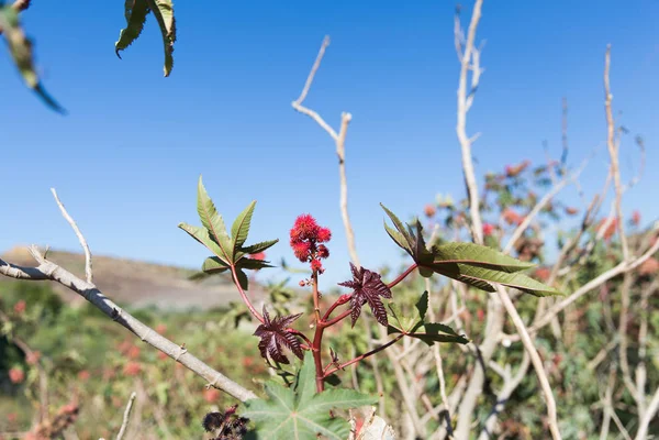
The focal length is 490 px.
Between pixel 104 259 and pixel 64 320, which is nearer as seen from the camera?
pixel 64 320

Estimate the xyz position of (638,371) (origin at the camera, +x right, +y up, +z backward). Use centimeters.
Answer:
(153, -75, -244)

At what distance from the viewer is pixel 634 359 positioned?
3568 millimetres

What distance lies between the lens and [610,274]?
1.33 metres

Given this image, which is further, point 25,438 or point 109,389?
point 109,389

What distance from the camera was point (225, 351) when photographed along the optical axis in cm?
585

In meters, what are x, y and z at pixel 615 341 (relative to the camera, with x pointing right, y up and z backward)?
(1.65, -0.70, -2.85)

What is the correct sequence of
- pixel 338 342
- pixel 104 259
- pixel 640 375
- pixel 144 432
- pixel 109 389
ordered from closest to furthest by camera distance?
pixel 640 375 → pixel 338 342 → pixel 144 432 → pixel 109 389 → pixel 104 259

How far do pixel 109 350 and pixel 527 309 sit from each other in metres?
6.43

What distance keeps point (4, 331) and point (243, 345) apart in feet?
11.0

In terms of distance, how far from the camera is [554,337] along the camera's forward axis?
3.38 m

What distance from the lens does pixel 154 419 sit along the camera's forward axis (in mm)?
4133

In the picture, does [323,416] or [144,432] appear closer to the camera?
[323,416]

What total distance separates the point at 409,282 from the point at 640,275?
69.8 inches

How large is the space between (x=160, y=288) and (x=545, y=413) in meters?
12.9

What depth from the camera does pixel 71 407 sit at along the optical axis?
2365mm

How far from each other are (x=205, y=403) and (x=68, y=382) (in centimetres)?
123

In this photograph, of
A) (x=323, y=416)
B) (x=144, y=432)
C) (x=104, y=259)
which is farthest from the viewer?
(x=104, y=259)

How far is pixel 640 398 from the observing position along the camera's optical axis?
209 centimetres

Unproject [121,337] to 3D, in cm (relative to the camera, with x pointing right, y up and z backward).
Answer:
(-340, -191, -806)

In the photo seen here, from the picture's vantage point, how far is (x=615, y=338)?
2.85 meters

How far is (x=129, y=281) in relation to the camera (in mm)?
13945

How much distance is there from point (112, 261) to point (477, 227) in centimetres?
1376
